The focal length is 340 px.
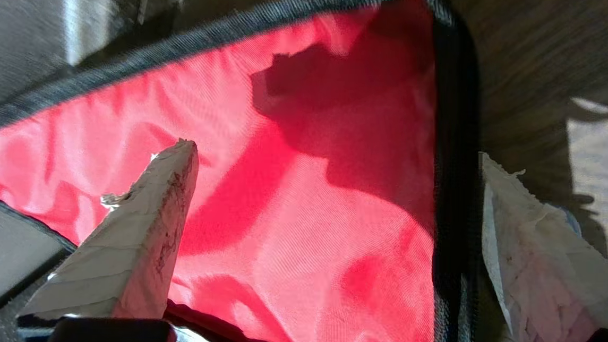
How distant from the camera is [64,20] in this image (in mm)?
202

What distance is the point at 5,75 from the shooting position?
205 millimetres

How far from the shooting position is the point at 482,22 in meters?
0.151

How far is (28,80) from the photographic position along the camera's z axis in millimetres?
221

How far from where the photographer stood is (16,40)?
0.636ft

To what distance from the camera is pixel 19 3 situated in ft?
0.582
